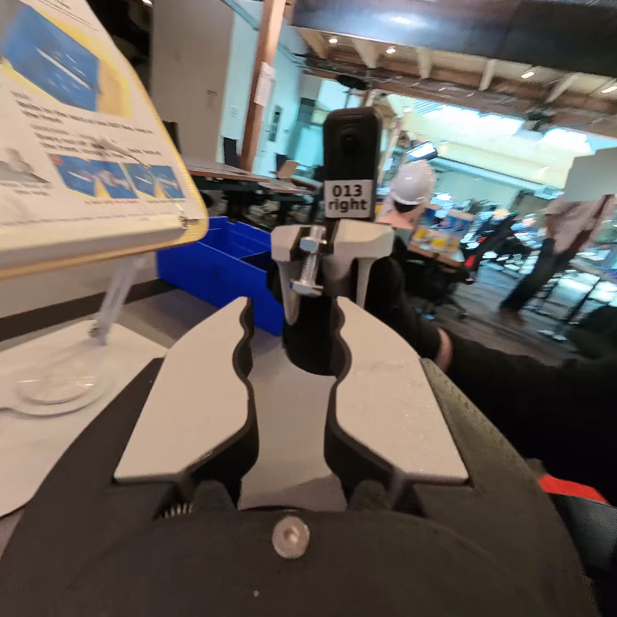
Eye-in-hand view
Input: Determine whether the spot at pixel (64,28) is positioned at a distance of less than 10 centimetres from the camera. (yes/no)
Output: No.
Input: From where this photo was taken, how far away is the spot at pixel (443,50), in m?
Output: 3.547 metres.
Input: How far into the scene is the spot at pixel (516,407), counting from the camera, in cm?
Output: 30.2 centimetres.
